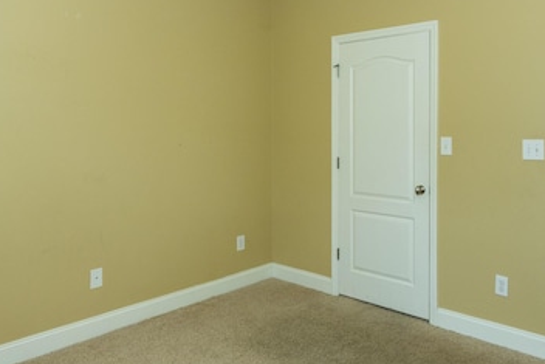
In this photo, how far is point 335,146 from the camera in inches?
151

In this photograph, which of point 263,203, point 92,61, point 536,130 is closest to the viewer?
point 536,130

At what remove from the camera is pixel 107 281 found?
3418 mm

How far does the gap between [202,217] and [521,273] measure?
91.6 inches

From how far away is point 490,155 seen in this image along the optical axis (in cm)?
292

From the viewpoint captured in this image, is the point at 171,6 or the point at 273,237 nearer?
the point at 171,6

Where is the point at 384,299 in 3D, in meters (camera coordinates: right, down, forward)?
(0.86, 0.88, 3.63)

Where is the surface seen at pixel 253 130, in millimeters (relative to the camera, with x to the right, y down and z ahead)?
(-153, -452, 4188)

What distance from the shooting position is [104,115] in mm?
3290

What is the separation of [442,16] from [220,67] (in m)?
1.77

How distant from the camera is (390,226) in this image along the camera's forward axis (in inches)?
139

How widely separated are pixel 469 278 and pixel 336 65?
6.10ft

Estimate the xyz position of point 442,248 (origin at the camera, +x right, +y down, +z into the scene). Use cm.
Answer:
(117, 45, 323)

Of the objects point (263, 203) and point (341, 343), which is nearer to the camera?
point (341, 343)

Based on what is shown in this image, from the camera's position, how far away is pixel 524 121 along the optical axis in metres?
2.74

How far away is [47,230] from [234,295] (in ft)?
5.01

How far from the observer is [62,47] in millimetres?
3069

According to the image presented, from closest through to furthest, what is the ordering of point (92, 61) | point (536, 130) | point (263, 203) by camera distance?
point (536, 130) → point (92, 61) → point (263, 203)

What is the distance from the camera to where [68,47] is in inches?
122

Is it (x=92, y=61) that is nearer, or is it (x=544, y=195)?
(x=544, y=195)

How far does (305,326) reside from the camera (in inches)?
133

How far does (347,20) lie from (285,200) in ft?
5.35

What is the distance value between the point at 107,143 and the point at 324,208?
68.0 inches
